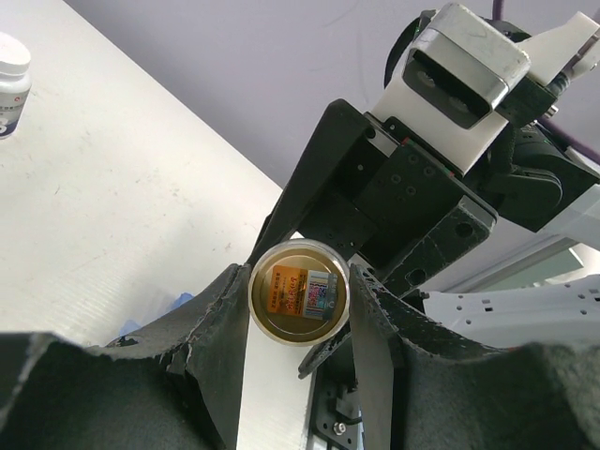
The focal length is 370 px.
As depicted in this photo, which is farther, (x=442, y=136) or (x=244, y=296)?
(x=442, y=136)

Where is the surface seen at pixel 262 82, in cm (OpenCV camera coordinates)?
(-6.2, -23.5, 59.0)

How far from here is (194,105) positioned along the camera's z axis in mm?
623

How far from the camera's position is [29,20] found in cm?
45.5

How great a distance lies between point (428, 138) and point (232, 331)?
15.0 centimetres

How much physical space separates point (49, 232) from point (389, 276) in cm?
30.7

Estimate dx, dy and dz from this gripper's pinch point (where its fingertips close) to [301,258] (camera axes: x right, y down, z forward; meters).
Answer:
(0.000, -0.007, -0.008)

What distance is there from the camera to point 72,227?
13.61 inches

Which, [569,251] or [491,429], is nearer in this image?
[491,429]

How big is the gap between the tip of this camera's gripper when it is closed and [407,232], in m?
0.08

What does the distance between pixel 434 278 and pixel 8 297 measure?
711 millimetres

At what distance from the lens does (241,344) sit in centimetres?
7.0

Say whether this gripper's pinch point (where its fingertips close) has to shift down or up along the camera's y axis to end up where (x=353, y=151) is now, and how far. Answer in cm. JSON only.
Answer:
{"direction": "up", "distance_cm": 6.1}

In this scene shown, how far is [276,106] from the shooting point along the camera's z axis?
23.94 inches

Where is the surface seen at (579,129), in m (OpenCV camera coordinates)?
(0.423, -0.150, 0.549)

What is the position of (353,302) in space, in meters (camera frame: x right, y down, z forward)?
(0.015, 0.020, 0.100)

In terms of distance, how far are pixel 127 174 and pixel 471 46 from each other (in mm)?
394

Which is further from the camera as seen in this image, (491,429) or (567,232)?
(567,232)

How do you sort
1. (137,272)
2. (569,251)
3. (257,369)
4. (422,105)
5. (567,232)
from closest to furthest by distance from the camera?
(257,369)
(422,105)
(567,232)
(137,272)
(569,251)

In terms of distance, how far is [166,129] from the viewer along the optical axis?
51.8 centimetres

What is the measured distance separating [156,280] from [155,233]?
0.193ft

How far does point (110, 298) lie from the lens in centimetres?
33.4

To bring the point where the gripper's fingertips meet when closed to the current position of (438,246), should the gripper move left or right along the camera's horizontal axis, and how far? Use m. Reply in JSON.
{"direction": "right", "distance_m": 0.068}

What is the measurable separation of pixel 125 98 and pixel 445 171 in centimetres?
46.5

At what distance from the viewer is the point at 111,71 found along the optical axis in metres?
0.51

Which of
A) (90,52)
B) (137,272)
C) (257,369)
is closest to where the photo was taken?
(257,369)

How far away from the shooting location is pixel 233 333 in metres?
0.08
